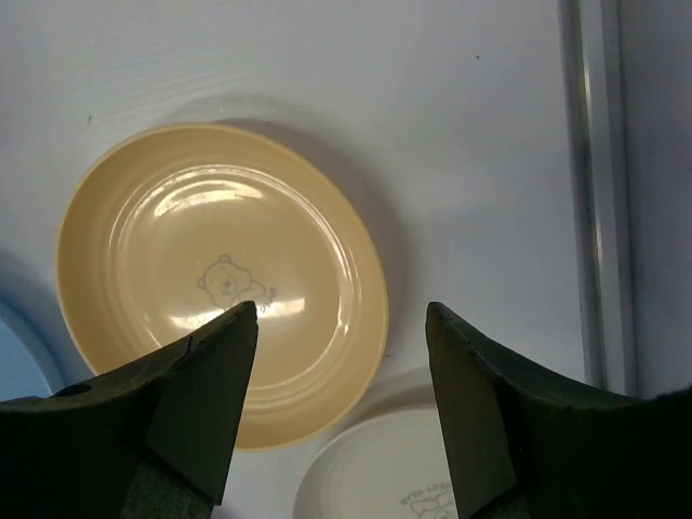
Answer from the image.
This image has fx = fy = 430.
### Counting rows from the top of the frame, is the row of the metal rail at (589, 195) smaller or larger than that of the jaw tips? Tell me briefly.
The row number is smaller for the metal rail at (589, 195).

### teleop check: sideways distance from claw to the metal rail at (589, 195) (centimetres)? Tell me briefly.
I'd say 13.4 cm right.

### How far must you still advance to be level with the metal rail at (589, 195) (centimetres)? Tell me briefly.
Around 9.5 cm to go.

